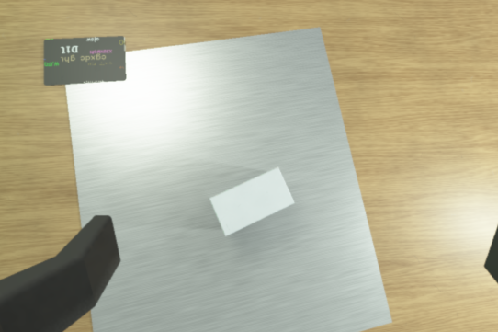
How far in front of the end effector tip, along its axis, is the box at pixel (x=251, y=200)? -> approximately 18.3 centimetres
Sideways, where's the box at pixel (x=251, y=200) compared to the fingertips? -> 2.4 centimetres to the left
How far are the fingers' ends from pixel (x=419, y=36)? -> approximately 42.1 centimetres
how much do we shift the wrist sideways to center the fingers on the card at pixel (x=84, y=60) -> 21.3 centimetres to the left
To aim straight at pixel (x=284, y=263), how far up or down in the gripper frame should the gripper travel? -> 20.3 centimetres down
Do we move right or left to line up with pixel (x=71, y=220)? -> left
